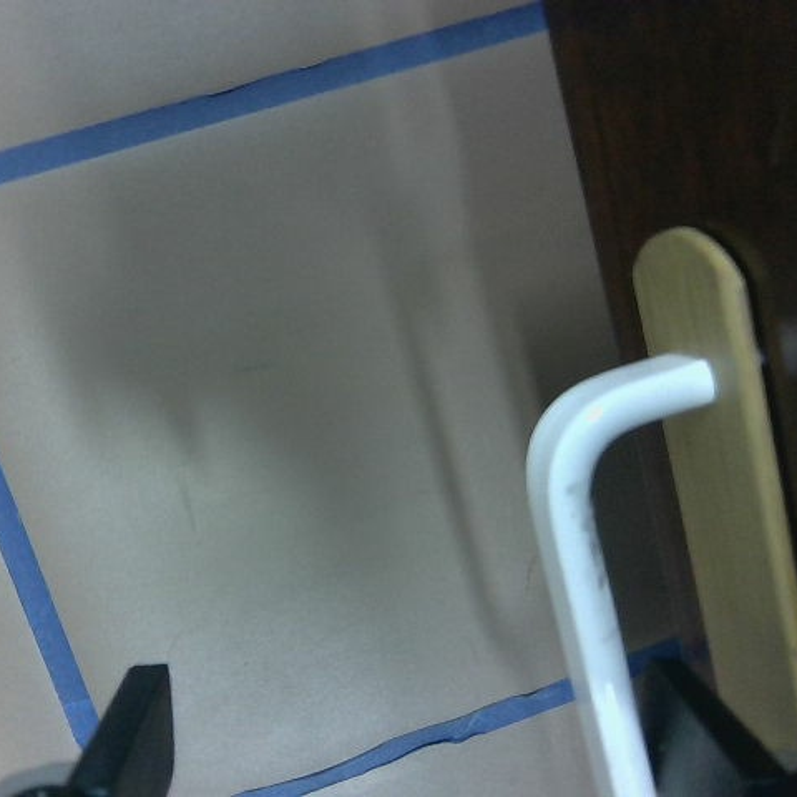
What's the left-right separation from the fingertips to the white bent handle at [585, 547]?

Should be 38 mm to the right.

